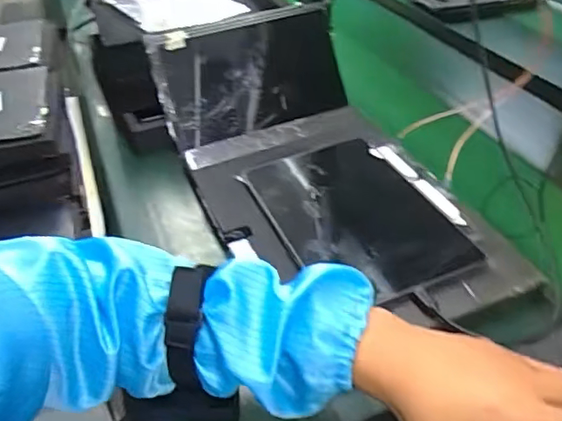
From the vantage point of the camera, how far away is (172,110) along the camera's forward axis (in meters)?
0.728

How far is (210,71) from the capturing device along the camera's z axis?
733 millimetres

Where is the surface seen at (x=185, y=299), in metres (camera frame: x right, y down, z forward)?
(-0.066, 0.062, 0.376)

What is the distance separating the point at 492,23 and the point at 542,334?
867mm

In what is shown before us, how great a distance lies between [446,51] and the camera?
102.5 centimetres

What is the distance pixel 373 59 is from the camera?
1068 mm

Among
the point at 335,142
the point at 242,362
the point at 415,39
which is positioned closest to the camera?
the point at 242,362

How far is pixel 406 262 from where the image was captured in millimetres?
523

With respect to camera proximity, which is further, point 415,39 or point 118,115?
point 415,39

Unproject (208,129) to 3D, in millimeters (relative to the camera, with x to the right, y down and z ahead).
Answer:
(-99, -112, 746)

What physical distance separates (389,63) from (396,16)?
0.190m

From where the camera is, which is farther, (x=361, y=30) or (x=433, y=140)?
(x=361, y=30)

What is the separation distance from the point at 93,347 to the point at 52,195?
1.483 feet

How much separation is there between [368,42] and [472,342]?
33.61 inches

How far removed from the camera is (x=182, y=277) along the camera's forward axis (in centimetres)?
38.6

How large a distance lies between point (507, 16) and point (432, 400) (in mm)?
1023

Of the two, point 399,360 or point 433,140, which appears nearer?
point 399,360

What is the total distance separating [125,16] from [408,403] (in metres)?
0.770

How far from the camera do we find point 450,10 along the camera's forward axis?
3.729ft

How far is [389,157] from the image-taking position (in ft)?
2.177

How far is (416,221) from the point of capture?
0.570m

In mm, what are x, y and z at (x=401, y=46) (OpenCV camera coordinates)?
(236, -323, 1073)

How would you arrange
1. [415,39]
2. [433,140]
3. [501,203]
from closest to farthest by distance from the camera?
[501,203] → [433,140] → [415,39]
